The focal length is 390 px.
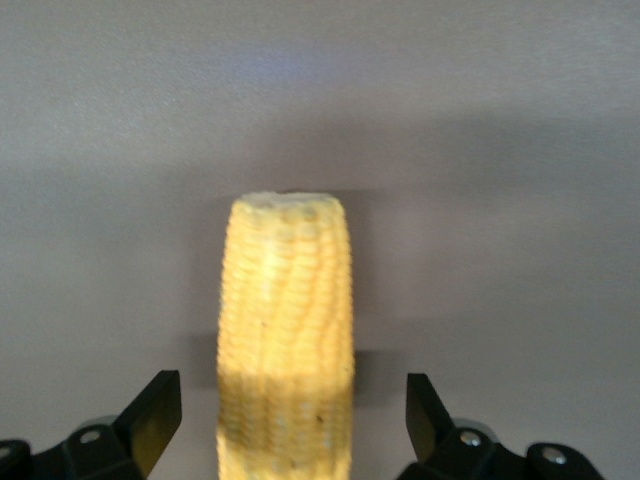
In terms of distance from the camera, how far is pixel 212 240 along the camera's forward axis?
0.153m

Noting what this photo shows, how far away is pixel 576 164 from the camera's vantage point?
140 mm

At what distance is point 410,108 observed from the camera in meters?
0.137

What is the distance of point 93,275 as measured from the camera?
6.23 inches

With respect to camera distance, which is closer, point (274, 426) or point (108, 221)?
point (274, 426)

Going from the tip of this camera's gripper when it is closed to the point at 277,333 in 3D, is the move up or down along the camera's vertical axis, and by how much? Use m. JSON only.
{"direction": "up", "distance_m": 0.032}

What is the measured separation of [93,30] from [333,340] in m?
0.134

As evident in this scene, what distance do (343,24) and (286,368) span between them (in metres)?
0.114

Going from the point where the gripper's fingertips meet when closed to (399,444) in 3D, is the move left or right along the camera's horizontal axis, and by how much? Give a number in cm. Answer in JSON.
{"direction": "right", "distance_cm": 4.6}

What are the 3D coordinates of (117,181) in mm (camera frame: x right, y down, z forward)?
(-78, -23, 147)

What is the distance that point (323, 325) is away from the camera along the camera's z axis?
119 mm

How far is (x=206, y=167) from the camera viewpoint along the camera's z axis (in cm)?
14.5

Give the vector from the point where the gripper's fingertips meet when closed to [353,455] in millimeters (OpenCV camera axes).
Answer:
(25, 40, 16)

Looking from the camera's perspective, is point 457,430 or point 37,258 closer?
point 457,430

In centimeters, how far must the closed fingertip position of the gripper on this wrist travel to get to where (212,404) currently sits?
4.3

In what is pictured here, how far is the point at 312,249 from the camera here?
11.4 cm

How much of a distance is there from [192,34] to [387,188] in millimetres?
87

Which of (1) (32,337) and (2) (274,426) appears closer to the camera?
(2) (274,426)

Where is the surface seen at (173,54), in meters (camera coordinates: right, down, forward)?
(-0.052, -0.065, 0.134)

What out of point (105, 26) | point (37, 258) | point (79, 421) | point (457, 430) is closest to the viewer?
point (457, 430)

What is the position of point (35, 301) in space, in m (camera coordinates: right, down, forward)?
(-0.122, 0.025, 0.162)

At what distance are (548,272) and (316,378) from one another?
0.101 m

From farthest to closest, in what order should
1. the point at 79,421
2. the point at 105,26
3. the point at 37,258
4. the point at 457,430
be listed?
the point at 79,421
the point at 37,258
the point at 105,26
the point at 457,430

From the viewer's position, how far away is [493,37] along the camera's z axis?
13.0 centimetres

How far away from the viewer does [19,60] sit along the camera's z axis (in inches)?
5.35

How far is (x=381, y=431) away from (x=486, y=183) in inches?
4.64

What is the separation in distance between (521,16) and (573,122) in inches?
1.61
